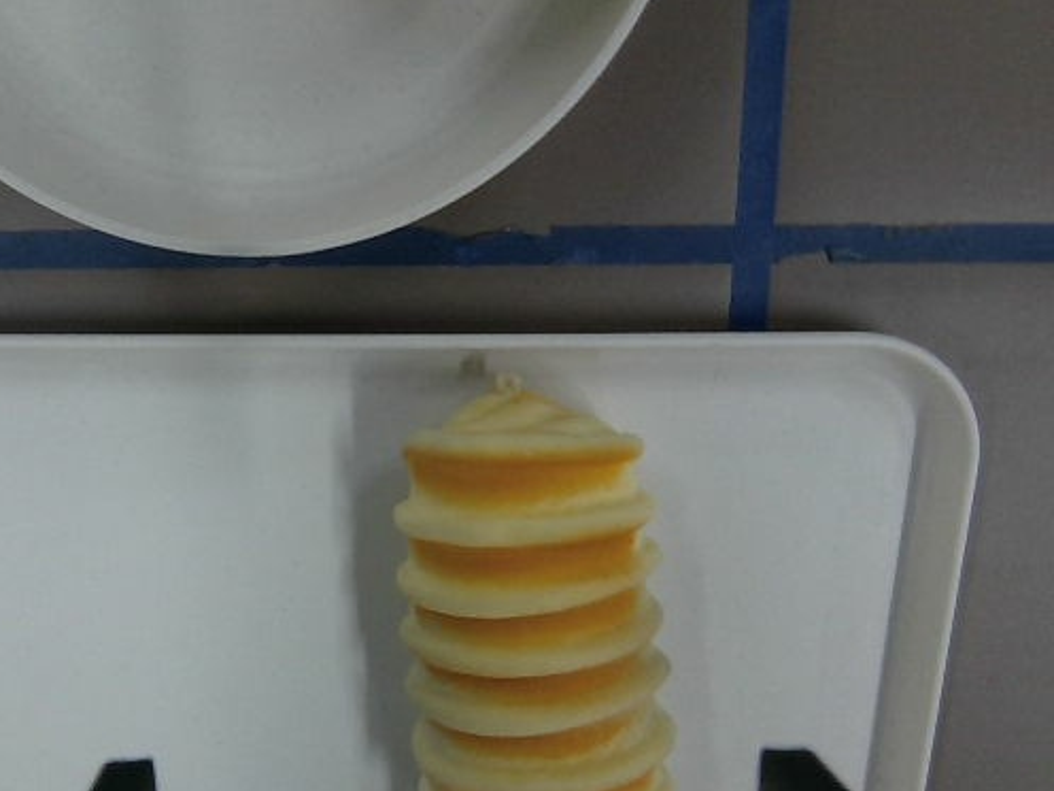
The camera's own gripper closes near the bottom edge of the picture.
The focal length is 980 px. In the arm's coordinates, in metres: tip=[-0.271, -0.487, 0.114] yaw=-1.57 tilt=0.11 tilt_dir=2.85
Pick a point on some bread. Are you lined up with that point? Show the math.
Bread: at (528, 655)
Spot straight below the gripper: (440, 601)
Gap right in the image ≈ 0.021 m
Gap up in the image ≈ -0.012 m
Image right, in the arm's axes = (cos(yaw), sin(yaw)) = (cos(-1.57), sin(-1.57)) = (0.001, -1.000)
Image up, in the arm's axes = (-sin(yaw), cos(yaw)) = (1.000, 0.001)
Move = gap right * image right + gap up * image up = 0.021 * (0.001, -1.000) + (-0.012) * (1.000, 0.001) = (-0.012, -0.021) m
Target = tip + move = (-0.271, -0.487) + (-0.012, -0.021) = (-0.283, -0.508) m
Distance to move = sqrt((-0.012)^2 + (-0.021)^2) = 0.024 m
Lined up (within 0.02 m)? 0.024 >= 0.02, so no
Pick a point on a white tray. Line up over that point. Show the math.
White tray: at (122, 551)
Spot straight below the gripper: (440, 601)
Gap right in the image ≈ -0.087 m
Gap up in the image ≈ 0.000 m
Image right, in the arm's axes = (cos(yaw), sin(yaw)) = (cos(-1.57), sin(-1.57)) = (0.001, -1.000)
Image up, in the arm's axes = (-sin(yaw), cos(yaw)) = (1.000, 0.001)
Move = gap right * image right + gap up * image up = -0.087 * (0.001, -1.000) + 0.000 * (1.000, 0.001) = (0.000, 0.087) m
Target = tip + move = (-0.271, -0.487) + (0.000, 0.087) = (-0.271, -0.400) m
Distance to move = sqrt(0.000^2 + 0.087^2) = 0.087 m
Lined up before the move (within 0.02 m)? 0.087 >= 0.02, so no
